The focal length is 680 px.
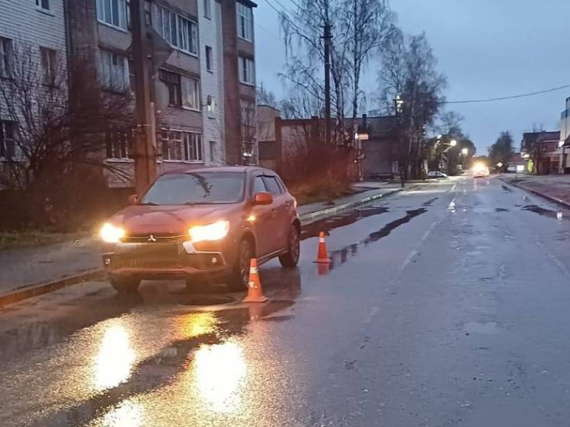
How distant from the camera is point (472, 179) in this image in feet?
258

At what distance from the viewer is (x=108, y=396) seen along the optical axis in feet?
16.9

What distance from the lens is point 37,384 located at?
5.53 metres

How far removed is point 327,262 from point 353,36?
1233 inches

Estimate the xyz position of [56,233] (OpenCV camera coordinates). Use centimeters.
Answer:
(-584, 52, 1737)

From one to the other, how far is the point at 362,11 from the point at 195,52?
1037 cm

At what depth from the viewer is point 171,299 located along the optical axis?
9240mm

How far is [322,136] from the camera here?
36.9 m

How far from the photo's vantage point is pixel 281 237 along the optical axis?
37.8 feet

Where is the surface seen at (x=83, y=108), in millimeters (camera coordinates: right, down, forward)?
(-5168, -2702, 17447)

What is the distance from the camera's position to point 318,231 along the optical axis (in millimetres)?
19719

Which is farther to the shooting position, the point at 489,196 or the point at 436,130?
the point at 436,130

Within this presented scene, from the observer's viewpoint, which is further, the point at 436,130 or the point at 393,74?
the point at 436,130

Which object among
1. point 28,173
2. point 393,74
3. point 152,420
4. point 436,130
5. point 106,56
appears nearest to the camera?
point 152,420

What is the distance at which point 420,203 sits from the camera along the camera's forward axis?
32.3m

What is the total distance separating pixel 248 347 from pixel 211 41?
3763 cm

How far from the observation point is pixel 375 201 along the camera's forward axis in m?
36.0

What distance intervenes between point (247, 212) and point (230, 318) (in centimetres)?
242

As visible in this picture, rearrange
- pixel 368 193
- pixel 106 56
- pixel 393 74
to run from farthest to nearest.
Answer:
pixel 393 74, pixel 368 193, pixel 106 56

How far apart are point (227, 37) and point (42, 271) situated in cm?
3577

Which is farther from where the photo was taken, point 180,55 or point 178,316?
point 180,55

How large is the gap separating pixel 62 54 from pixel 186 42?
16.3 meters

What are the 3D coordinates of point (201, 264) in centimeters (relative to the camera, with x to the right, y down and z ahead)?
(-109, 67, 896)
